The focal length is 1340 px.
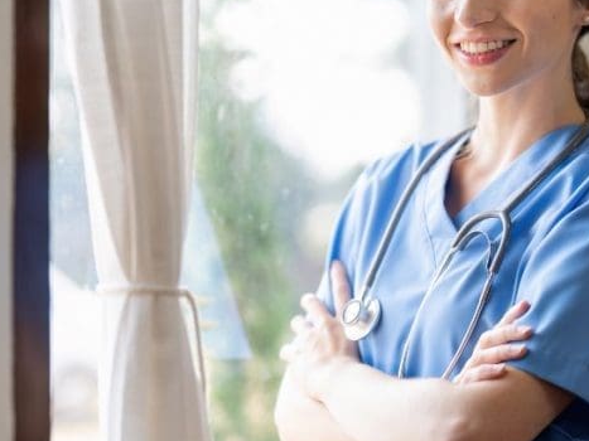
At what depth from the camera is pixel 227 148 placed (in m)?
1.89

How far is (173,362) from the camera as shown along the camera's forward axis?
1342 mm

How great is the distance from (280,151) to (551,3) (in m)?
0.82

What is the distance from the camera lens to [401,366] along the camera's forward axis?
127cm

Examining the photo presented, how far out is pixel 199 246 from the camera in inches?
70.5

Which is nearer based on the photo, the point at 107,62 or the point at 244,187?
the point at 107,62

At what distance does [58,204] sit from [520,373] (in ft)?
1.91

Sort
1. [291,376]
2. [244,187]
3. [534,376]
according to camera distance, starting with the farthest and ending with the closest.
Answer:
[244,187] → [291,376] → [534,376]

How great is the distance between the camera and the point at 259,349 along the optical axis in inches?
77.5

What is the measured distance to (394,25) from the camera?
2.36 m

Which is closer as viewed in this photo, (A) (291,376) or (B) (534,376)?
(B) (534,376)

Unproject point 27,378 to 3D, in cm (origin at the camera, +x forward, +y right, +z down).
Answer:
(127, -26, 15)

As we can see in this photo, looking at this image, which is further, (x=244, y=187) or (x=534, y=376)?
(x=244, y=187)

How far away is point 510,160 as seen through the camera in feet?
4.42

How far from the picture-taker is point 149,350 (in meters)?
1.33

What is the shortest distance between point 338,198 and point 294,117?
0.19m

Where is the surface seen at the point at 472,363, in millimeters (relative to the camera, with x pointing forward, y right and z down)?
(1179, 155, 125)

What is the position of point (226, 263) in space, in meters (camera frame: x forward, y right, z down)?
(1.87, -0.10, 0.06)

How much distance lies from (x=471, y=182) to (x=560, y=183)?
14cm

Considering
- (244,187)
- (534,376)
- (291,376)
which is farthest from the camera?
(244,187)

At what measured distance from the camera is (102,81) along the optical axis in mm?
1301

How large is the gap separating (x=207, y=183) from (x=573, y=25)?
2.20ft

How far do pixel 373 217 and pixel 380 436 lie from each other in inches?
11.5
